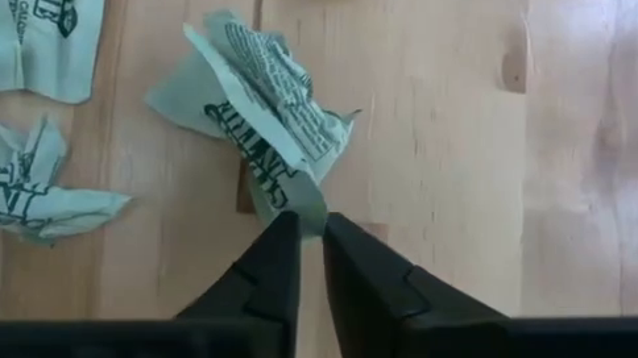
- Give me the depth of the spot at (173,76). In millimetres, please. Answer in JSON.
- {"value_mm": 110}
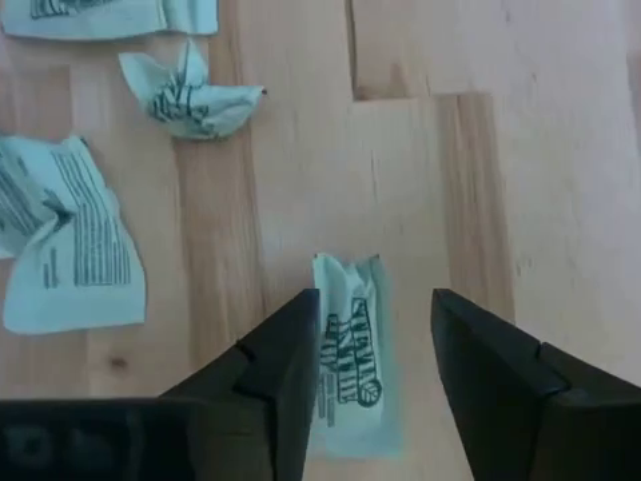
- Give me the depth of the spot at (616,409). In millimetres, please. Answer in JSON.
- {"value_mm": 45}
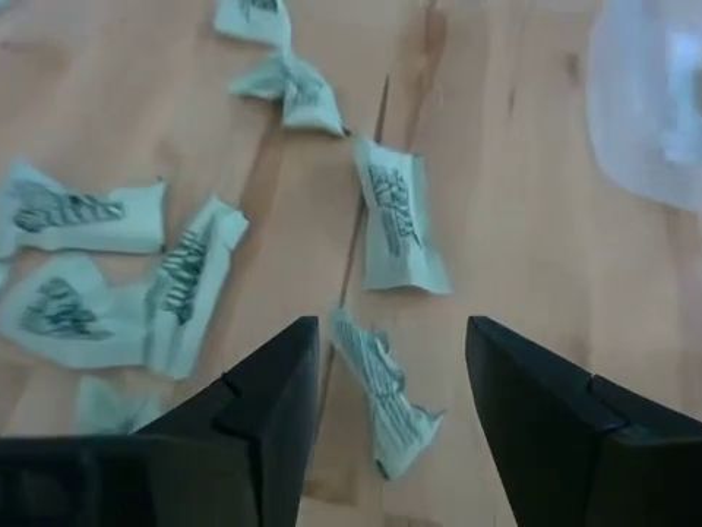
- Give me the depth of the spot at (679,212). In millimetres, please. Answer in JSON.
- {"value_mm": 186}
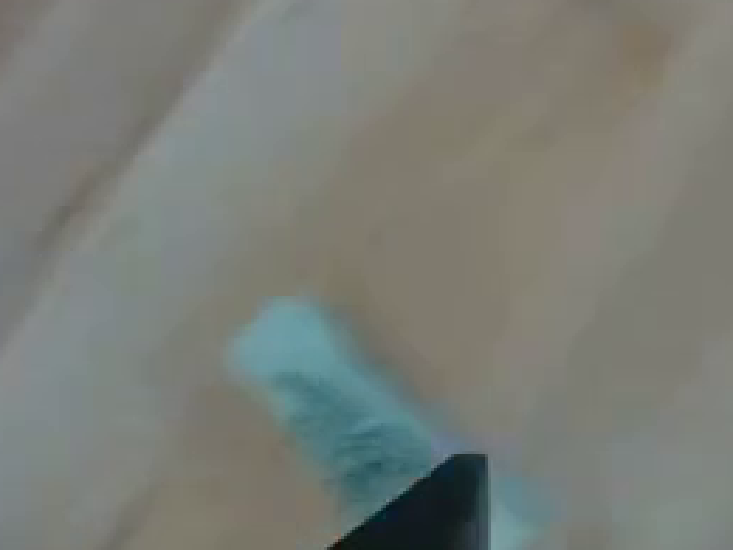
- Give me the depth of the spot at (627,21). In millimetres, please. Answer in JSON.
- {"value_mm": 186}
